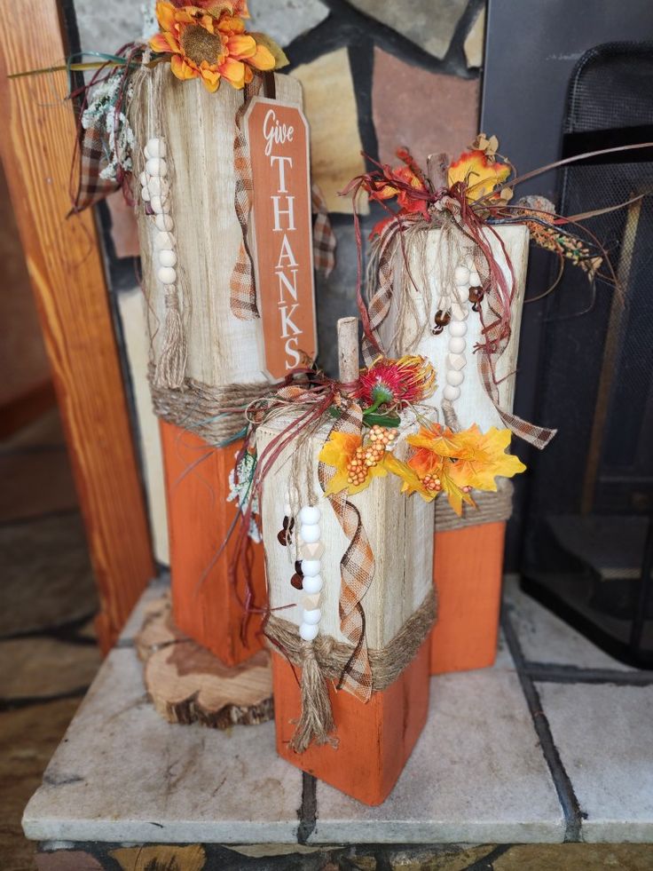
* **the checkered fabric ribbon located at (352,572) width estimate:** 21 mm
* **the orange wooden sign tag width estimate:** 46 mm
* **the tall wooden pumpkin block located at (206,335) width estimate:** 80 mm
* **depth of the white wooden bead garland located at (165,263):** 661 mm
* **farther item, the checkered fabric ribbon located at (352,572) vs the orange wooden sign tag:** The orange wooden sign tag
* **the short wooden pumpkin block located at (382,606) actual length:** 266 mm
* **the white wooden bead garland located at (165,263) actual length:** 184 mm
